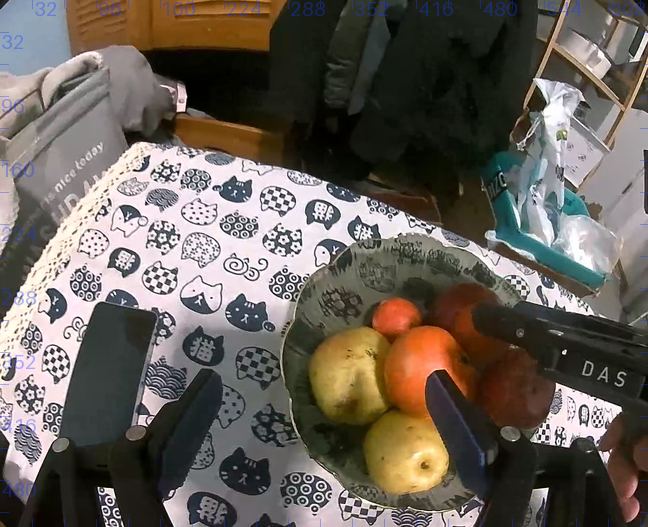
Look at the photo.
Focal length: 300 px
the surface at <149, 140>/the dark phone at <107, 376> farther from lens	the surface at <149, 140>
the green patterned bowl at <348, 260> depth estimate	11.9 inches
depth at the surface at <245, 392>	8.8 inches
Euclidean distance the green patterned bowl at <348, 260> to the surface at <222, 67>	26.8 inches
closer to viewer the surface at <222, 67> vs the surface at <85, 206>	the surface at <85, 206>
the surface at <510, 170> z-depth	21.9 inches
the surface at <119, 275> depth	9.8 inches
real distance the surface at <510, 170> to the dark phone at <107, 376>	30.6 inches
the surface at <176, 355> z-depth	9.0 inches
